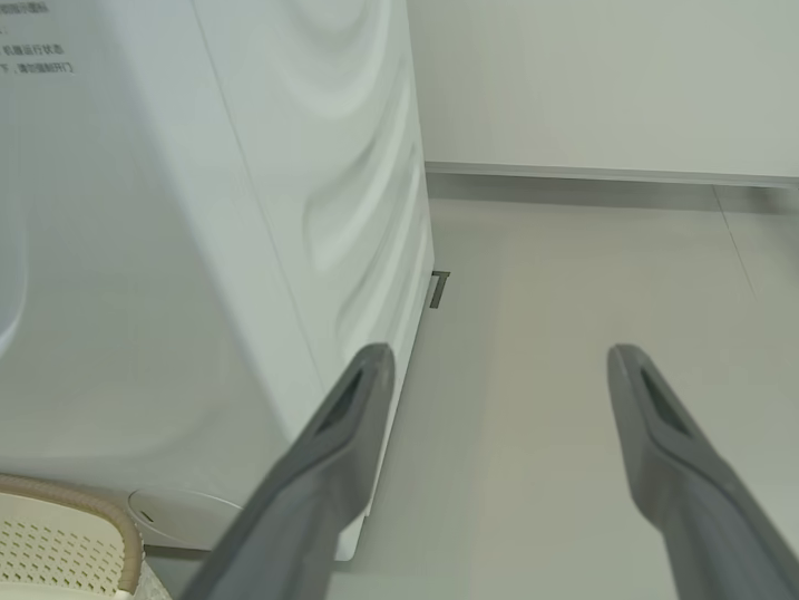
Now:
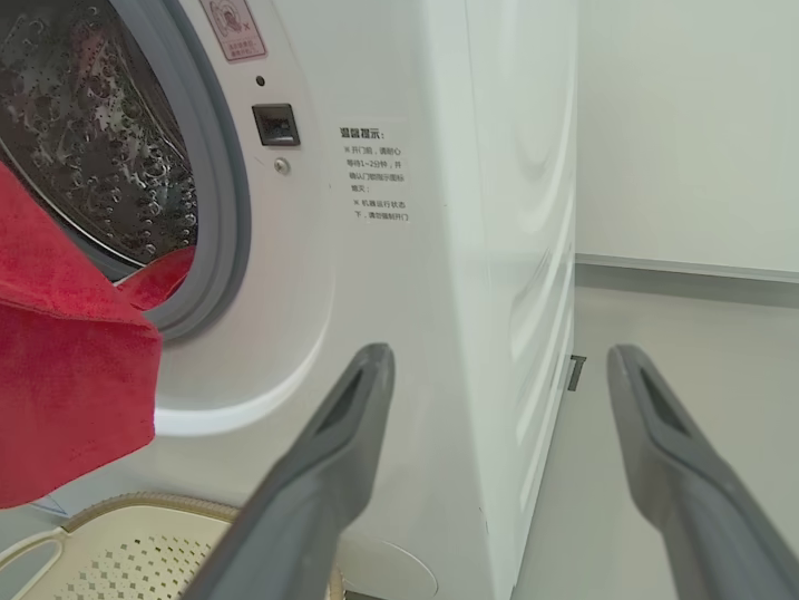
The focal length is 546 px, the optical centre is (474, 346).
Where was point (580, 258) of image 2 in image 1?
[434, 165]
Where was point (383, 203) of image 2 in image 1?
[33, 49]
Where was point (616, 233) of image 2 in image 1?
[473, 134]
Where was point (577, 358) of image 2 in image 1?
[440, 274]
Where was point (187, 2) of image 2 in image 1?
out of view
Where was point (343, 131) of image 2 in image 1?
out of view
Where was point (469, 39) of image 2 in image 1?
out of view
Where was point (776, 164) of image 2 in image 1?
[629, 51]
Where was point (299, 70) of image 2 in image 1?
out of view
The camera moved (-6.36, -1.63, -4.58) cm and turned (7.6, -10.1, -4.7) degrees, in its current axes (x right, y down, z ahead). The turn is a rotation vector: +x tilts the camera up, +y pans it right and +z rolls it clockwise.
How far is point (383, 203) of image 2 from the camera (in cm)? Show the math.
Match in image 1: (33, 49)
Lens distortion: too large to triangulate
Estimated depth: about 26.3 cm
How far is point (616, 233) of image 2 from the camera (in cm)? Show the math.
Match in image 1: (473, 134)
Lens distortion: small
With the camera's turn undone = (473, 134) rotated by (-7.6, 10.1, 4.7) degrees = (582, 215)
Shift in x = 582 - 616 = -34 px
Pixels from centre = 582 - 474 = 108 px
Depth = (focal length * move right - pixels from centre * move ahead) / shift = (546 * (-6.36) - 108 * (-4.58)) / (-34) = (-3472.56 - (-494.64)) / (-34) = -2977.92 / (-34) = 87.6 cm
